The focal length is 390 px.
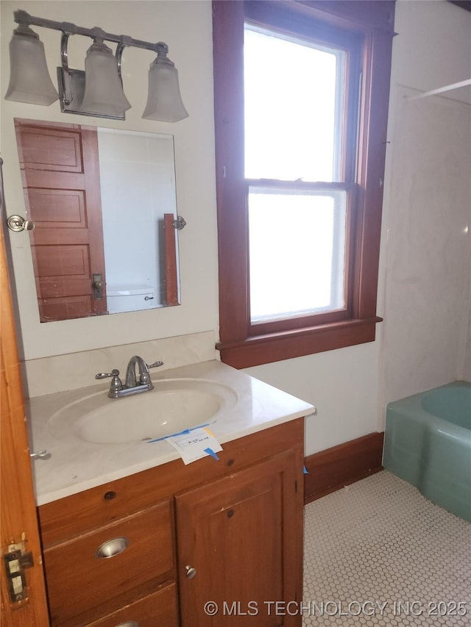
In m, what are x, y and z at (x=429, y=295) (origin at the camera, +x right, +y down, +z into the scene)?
(1.09, -0.10, 2.22)

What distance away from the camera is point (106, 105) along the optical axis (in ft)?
3.63

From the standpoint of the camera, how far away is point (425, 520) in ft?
5.90

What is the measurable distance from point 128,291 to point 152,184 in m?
0.36

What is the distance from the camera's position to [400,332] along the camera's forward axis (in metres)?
2.13

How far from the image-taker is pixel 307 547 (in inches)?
64.9

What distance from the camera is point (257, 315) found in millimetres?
1714

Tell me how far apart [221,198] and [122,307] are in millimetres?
534

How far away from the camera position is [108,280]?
4.16ft

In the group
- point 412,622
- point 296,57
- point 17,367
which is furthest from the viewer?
point 296,57

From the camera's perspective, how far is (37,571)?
0.60 m

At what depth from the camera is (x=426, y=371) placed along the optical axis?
2.30 m

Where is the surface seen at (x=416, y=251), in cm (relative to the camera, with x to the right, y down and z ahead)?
(97, -33, 211)

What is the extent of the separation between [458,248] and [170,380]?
190 cm

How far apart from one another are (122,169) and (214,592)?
124 centimetres

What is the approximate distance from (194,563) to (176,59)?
1485 mm

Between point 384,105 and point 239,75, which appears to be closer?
point 239,75

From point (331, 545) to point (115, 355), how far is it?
121 cm

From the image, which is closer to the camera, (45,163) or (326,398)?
(45,163)

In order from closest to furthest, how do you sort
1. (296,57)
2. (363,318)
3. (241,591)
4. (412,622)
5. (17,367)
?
(17,367) → (241,591) → (412,622) → (296,57) → (363,318)

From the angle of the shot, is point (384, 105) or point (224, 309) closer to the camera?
point (224, 309)

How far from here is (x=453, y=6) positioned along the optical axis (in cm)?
198

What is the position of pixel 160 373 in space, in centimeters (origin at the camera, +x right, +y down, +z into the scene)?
(-26, 21, 136)
